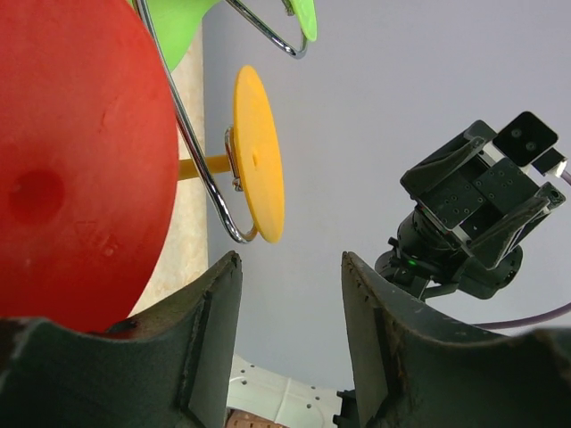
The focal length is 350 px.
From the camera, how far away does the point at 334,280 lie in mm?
800

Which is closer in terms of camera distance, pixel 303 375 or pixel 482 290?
pixel 482 290

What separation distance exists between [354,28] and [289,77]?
0.551ft

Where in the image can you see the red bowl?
(71, 160)

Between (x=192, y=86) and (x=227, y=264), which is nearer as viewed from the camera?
(x=227, y=264)

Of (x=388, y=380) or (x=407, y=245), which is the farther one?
(x=407, y=245)

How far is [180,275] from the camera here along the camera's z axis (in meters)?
0.706

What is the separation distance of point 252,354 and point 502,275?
67.7cm

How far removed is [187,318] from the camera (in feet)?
0.259

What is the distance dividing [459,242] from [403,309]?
0.220m

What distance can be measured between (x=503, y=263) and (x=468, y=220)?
0.118 meters

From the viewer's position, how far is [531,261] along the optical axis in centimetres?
68.2

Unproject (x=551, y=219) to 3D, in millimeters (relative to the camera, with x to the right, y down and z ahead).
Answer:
(505, 10, 664)

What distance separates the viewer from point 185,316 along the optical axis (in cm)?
8.0

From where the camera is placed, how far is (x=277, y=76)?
78.0 centimetres

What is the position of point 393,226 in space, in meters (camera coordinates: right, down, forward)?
(0.221, 0.027, 0.749)

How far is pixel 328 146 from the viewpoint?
30.24 inches

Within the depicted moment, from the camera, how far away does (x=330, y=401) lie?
517 millimetres
